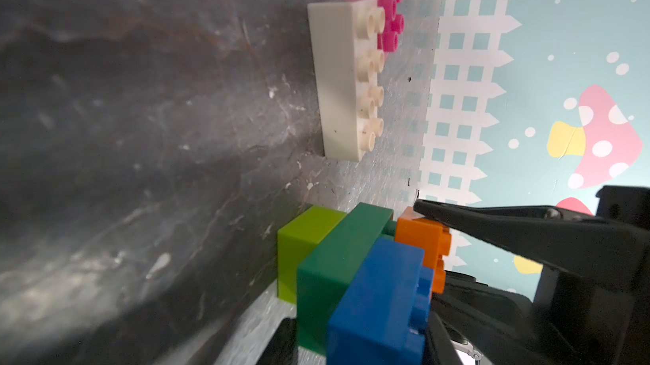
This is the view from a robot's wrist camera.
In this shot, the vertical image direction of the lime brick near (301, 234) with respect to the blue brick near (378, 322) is up.
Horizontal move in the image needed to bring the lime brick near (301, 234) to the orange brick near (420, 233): right.
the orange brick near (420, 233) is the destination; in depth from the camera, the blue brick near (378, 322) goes farther
